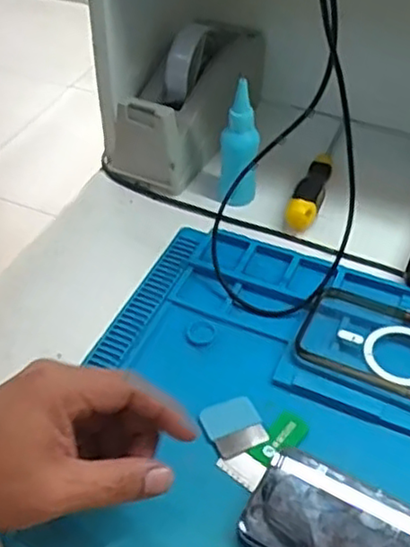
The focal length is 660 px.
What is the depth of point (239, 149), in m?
0.59
